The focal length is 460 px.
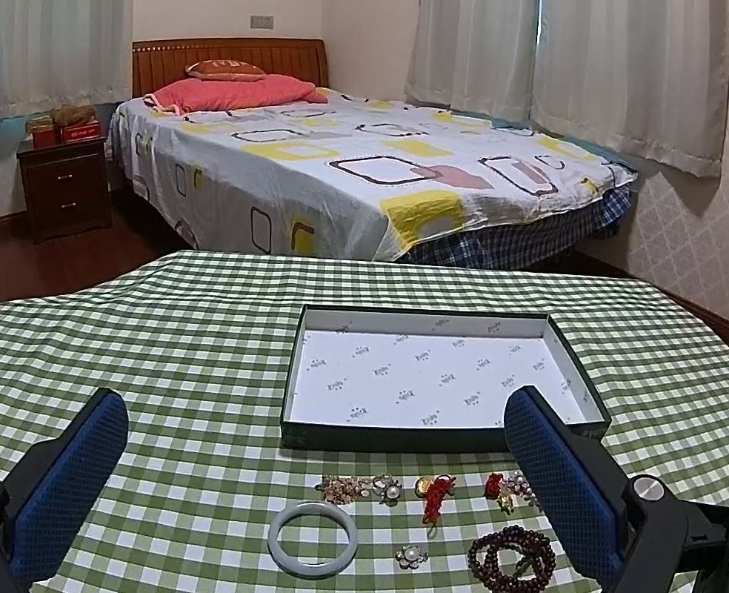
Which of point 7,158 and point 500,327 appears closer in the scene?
point 500,327

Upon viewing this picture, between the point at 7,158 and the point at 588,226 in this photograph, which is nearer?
the point at 588,226

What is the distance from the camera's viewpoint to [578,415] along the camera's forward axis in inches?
18.46

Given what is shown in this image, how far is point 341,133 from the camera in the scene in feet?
4.934

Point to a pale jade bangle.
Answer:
[313,540]

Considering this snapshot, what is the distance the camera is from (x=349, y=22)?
2678 millimetres

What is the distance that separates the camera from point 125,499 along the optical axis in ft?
1.074

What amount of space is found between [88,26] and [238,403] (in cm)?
240.5

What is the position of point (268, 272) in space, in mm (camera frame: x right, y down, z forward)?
(-162, -40, 762)

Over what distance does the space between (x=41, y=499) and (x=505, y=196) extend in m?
1.137

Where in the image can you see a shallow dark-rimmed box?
[439,442]

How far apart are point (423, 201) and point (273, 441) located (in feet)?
1.997

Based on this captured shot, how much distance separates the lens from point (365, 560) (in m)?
0.315

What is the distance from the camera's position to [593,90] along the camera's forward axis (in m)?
1.629

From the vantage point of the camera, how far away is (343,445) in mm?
412

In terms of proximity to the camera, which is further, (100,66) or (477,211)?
(100,66)

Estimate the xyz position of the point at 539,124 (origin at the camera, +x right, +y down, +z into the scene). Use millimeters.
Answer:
(841, -788, 1932)

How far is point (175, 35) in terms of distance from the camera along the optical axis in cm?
223.4

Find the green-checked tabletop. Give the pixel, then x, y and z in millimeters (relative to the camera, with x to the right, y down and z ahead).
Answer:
(184, 349), at (-218, 67, 526)

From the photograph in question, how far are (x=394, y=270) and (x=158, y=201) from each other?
1.349m
